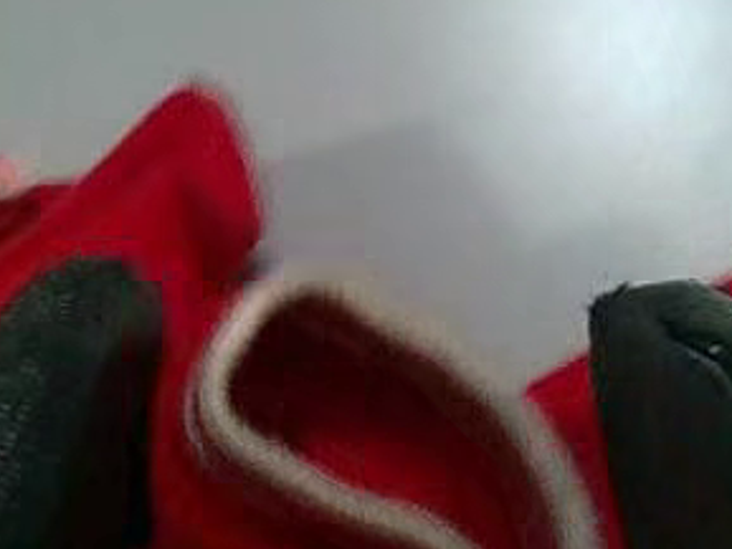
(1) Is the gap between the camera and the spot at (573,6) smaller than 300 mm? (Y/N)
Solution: Y
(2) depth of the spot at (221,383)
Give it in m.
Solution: Its depth is about 0.111 m.
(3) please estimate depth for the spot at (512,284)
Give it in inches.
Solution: Somewhere near 6.7 in.
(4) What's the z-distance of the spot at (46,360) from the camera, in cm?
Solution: 7.3 cm or so.
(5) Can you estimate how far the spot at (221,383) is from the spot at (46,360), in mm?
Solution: roughly 39 mm
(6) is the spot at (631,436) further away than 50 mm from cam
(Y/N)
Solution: Y
